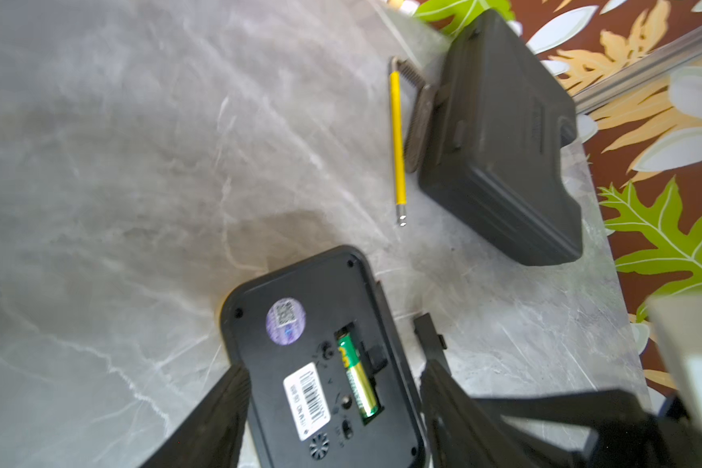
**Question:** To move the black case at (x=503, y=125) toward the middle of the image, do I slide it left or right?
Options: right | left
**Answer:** left

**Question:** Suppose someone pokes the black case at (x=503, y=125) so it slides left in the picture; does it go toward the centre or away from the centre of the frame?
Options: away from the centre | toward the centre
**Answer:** toward the centre

